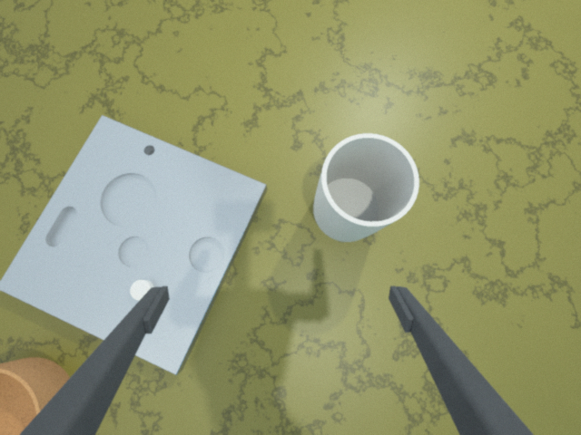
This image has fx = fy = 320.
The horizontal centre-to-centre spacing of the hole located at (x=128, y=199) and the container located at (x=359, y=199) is 21.3 cm.
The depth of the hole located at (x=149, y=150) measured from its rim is 1.1 cm.
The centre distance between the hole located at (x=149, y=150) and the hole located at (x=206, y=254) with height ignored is 12.1 cm.
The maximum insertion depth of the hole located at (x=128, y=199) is 0.4 cm.
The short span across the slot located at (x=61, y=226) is 1.6 cm.
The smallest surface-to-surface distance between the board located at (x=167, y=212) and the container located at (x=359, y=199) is 4.9 cm.
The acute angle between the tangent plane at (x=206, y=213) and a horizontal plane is 0°.
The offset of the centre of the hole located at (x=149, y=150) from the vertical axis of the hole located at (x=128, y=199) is 5.3 cm.
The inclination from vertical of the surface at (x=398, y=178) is 0°.
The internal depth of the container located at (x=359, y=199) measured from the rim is 9.0 cm.
